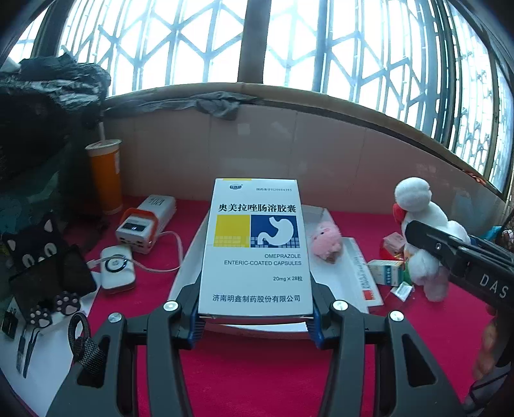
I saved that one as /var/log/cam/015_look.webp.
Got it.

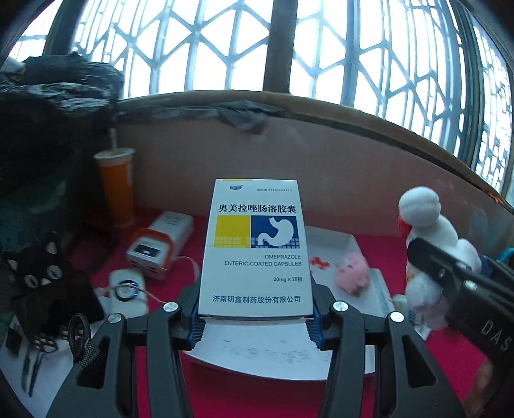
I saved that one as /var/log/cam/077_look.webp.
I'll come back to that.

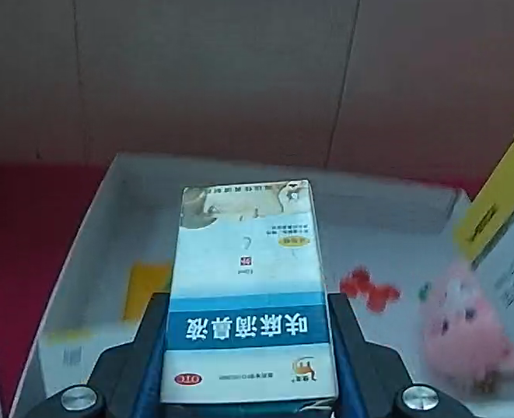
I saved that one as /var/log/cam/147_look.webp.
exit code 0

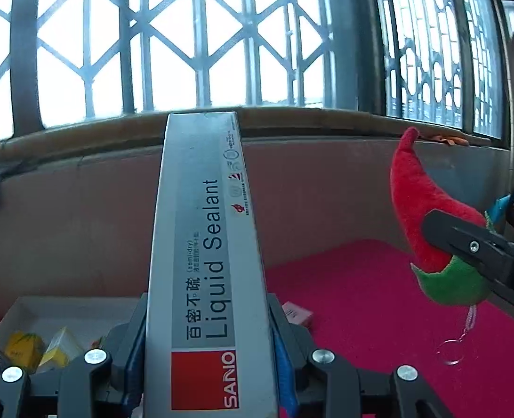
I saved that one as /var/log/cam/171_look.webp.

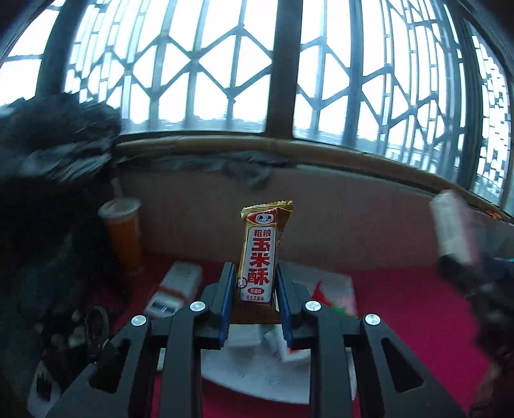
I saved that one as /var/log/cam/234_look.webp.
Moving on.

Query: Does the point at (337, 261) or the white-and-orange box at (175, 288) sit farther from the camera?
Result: the point at (337, 261)
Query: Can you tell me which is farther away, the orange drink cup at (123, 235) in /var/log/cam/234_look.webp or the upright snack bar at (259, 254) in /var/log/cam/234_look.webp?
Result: the orange drink cup
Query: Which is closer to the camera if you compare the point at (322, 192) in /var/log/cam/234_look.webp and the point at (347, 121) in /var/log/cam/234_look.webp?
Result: the point at (322, 192) in /var/log/cam/234_look.webp
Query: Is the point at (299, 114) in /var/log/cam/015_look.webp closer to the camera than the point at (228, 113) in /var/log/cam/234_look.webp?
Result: yes
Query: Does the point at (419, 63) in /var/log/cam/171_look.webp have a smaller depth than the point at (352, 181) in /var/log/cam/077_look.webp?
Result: no
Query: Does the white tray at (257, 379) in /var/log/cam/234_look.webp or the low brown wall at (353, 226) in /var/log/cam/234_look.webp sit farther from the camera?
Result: the low brown wall
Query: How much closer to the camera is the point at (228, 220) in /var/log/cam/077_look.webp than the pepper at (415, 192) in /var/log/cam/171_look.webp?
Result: 2.2 inches
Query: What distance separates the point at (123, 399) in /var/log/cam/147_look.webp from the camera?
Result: 3.1 inches
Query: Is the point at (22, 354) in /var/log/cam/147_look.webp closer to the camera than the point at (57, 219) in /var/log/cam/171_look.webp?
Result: yes
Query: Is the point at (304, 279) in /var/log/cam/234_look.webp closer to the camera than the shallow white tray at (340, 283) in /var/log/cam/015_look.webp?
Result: no
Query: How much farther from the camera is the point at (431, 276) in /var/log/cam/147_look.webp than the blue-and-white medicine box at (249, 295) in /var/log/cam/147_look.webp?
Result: 8.1 inches
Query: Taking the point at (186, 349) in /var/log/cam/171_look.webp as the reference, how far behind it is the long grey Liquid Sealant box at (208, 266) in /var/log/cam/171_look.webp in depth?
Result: 0.8 inches
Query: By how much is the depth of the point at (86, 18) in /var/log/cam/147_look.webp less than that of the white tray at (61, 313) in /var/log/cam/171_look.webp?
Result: 2.7 inches
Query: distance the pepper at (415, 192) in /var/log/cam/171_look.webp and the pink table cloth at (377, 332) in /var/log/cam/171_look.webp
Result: 12.7 inches
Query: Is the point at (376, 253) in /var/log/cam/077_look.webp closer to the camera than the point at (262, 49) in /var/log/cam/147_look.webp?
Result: no
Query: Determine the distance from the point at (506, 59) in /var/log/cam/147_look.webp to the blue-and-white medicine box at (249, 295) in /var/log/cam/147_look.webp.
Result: 13.6 inches
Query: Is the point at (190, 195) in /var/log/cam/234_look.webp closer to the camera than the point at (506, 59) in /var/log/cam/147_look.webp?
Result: no
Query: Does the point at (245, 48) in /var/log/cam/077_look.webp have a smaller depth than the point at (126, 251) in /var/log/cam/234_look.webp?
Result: no
